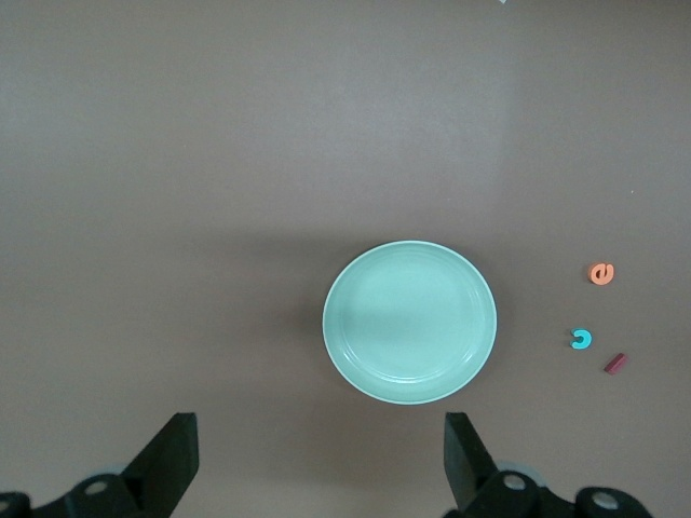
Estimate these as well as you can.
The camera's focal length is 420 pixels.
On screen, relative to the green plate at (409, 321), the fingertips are lower.
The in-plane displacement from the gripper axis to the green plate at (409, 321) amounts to 8.2 cm right and 3.5 cm down.
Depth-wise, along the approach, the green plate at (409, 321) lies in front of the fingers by 33.1 cm.
